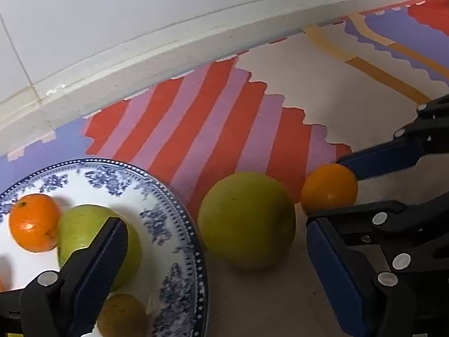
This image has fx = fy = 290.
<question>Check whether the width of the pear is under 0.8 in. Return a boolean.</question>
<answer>false</answer>
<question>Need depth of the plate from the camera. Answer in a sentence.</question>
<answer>The plate appears at a camera distance of 5.3 in.</answer>
